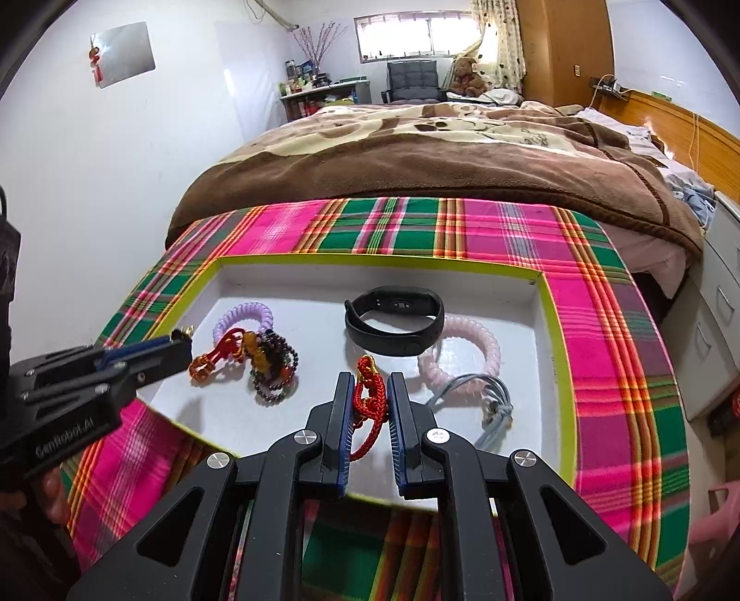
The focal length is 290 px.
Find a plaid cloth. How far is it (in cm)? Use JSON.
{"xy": [363, 549], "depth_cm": 10.2}
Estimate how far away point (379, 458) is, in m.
0.134
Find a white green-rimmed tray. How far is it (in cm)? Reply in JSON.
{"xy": [306, 291], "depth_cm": 23.4}
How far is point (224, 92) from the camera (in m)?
1.375
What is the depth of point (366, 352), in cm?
18.3
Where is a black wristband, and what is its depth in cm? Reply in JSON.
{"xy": [386, 299], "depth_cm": 19.4}
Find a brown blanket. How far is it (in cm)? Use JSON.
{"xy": [530, 153], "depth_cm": 60.5}
